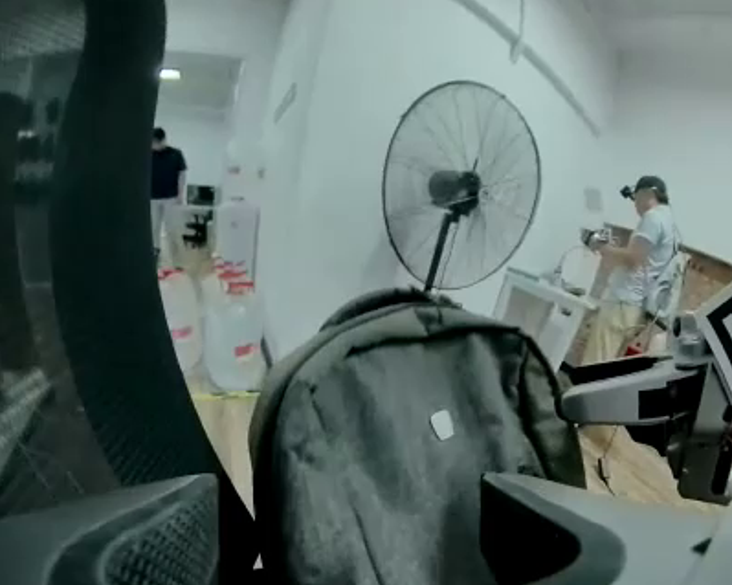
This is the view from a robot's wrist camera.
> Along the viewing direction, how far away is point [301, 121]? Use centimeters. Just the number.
106.0
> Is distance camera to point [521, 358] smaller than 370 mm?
yep
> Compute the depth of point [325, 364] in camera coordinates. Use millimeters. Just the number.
185
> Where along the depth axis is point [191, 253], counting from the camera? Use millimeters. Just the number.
4116
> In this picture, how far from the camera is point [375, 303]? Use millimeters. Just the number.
253
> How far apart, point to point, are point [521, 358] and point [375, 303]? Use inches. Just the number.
6.1
